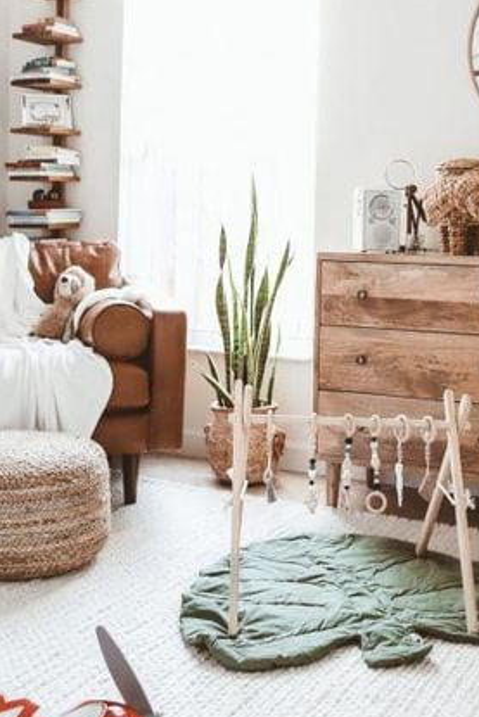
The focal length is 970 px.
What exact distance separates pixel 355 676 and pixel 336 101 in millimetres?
2191

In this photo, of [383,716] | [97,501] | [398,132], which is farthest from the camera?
[398,132]

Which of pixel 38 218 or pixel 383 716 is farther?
pixel 38 218

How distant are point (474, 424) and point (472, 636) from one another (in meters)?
0.83

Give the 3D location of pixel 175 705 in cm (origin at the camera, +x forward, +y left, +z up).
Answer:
(199, 12, -66)

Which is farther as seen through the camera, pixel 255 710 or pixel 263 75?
pixel 263 75

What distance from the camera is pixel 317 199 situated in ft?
12.0

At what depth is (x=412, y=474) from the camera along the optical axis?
3395mm

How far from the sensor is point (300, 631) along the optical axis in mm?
2279

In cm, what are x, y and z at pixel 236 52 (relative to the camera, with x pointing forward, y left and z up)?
(379, 2, 123)

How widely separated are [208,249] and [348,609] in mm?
1910

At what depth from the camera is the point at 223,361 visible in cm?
388

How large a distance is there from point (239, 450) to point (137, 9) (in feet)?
8.21

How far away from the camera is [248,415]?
2.26 metres

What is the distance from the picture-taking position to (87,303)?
3.45 metres

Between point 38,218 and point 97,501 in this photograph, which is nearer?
point 97,501

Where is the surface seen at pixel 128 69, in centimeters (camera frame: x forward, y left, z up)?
(404, 47, 123)

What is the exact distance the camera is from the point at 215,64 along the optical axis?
384cm

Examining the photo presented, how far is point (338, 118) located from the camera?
3.59m

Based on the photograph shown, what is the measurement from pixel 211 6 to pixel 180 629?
8.31ft

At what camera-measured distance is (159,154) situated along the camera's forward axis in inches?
158

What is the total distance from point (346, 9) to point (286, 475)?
1.78 metres

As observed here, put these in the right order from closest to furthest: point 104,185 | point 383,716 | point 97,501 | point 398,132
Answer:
point 383,716
point 97,501
point 398,132
point 104,185
